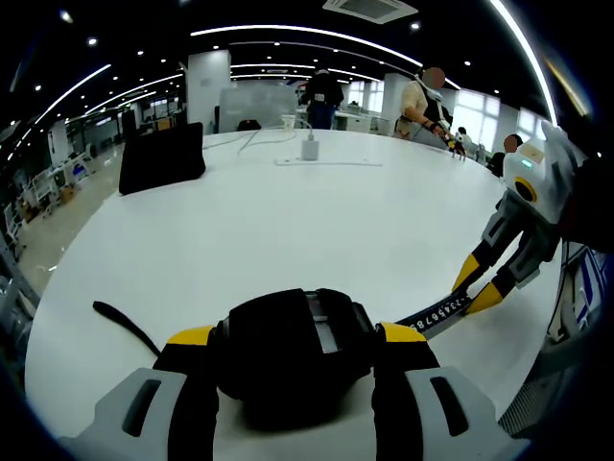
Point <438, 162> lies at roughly seventy-seven centimetres from the camera.
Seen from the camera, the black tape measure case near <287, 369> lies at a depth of six centimetres.
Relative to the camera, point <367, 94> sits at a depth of five hundred fifteen centimetres.
